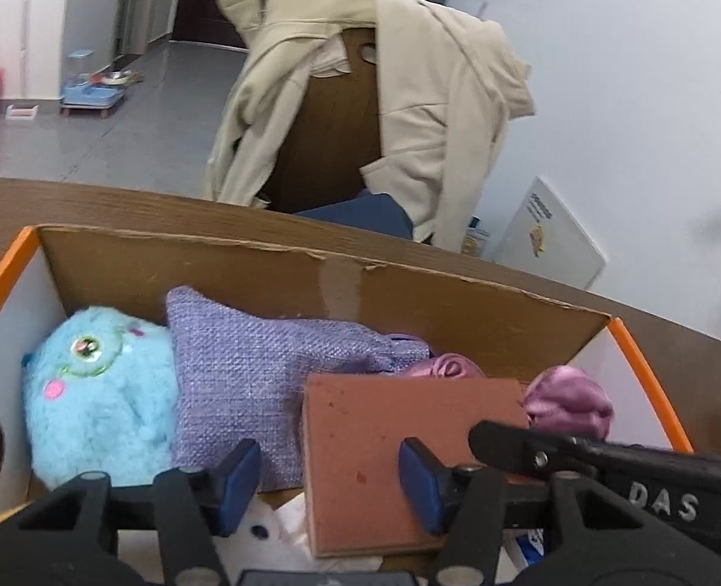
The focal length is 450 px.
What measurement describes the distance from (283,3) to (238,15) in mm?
88

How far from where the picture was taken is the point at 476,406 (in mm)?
182

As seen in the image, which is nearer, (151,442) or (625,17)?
(151,442)

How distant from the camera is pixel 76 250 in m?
0.173

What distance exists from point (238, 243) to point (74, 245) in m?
0.077

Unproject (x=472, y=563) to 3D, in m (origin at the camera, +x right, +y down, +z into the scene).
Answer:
(0.019, 0.042, 0.061)

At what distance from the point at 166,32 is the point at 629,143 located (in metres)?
4.045

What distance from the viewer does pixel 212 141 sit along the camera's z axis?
2.069 metres

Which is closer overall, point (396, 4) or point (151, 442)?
point (151, 442)

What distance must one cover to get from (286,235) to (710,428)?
1.461 feet

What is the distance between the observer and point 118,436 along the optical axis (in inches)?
5.55

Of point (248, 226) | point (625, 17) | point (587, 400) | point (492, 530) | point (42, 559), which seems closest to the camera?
point (42, 559)

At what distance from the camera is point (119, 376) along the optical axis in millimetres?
153

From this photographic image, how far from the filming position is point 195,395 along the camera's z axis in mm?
159

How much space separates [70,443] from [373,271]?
5.93 inches

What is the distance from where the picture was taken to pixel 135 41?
286.1cm

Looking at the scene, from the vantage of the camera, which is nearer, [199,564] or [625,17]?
[199,564]

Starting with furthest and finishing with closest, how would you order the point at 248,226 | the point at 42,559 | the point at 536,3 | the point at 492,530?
the point at 536,3, the point at 248,226, the point at 492,530, the point at 42,559

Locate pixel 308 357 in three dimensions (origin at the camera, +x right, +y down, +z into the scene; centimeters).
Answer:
(-2.1, 2.6, 18.2)

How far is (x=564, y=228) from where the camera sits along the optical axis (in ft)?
3.648

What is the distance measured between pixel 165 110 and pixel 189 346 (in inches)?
99.50

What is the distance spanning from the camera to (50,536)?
0.178 ft

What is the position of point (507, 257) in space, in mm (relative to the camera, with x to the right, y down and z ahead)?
(453, -114, 1338)
